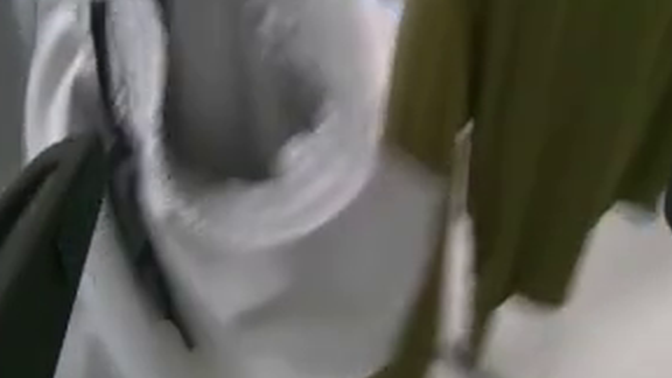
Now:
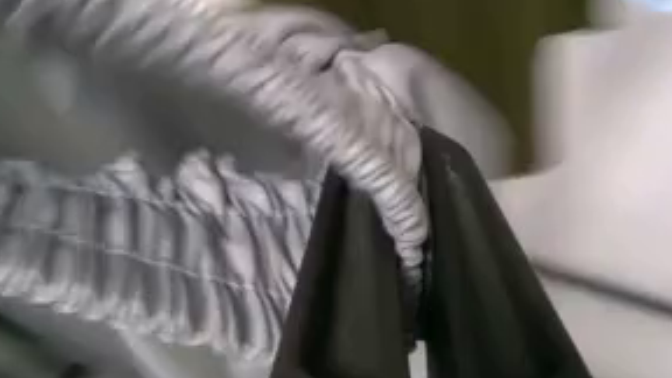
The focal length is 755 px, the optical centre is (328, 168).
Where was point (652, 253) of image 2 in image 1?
out of view
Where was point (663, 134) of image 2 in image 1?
[669, 330]
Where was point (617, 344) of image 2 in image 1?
out of view
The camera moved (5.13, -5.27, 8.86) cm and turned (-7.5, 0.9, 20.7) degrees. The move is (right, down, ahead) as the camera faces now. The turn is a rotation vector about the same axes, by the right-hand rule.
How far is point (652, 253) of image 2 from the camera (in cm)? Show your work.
In image 1: out of view, so can't triangulate
Estimated depth: about 109.3 cm
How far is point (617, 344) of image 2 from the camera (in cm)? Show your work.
In image 1: out of view, so can't triangulate
Estimated depth: about 103.7 cm
